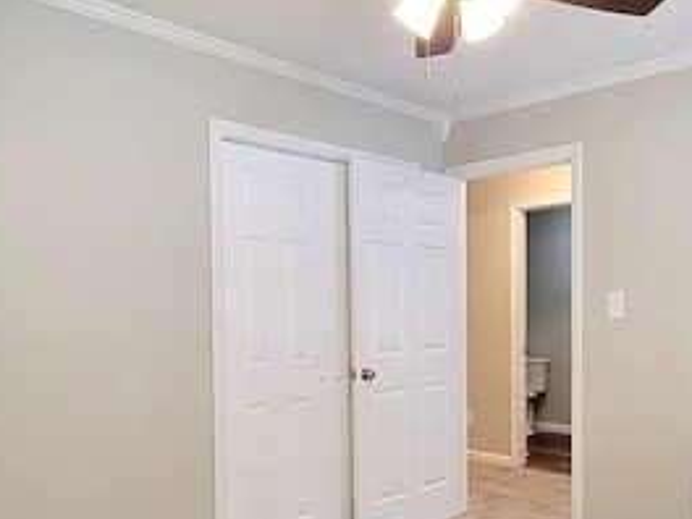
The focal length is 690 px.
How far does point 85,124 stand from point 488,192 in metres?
3.25

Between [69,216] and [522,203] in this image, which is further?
[522,203]

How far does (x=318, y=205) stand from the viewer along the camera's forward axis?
3.49 meters

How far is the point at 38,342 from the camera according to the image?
2.59 metres

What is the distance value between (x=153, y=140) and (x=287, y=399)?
4.17 feet

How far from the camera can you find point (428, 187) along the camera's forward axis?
3841mm

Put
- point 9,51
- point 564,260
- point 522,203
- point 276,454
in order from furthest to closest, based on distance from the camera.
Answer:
point 564,260, point 522,203, point 276,454, point 9,51

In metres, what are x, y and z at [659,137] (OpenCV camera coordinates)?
(1.47, -0.56, 3.10)

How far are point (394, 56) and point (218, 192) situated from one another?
0.98m

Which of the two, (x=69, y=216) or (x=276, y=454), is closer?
(x=69, y=216)

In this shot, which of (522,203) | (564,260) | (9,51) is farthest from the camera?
(564,260)

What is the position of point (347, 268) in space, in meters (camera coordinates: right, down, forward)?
(0.04, 0.06, 3.54)

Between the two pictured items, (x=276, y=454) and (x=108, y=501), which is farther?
(x=276, y=454)

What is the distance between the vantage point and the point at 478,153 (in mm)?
3898

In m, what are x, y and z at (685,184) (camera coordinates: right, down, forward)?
(1.55, -0.33, 2.99)

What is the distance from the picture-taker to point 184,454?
2916mm

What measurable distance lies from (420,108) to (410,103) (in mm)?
92

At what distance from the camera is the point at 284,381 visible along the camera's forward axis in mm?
3289

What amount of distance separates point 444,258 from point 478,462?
6.91ft

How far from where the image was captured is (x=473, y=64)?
10.7ft

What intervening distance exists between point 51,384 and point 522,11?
221 cm

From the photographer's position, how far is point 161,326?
9.52 feet

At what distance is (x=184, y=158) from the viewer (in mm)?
3033
